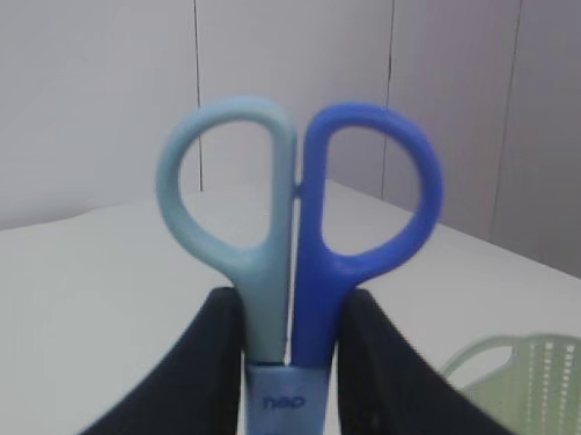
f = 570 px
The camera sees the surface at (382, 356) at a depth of 91 millimeters.
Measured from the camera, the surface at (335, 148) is 1041 millimeters away.
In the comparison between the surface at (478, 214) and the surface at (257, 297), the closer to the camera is the surface at (257, 297).
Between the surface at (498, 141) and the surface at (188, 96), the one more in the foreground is the surface at (188, 96).
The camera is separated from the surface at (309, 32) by 946 millimeters.
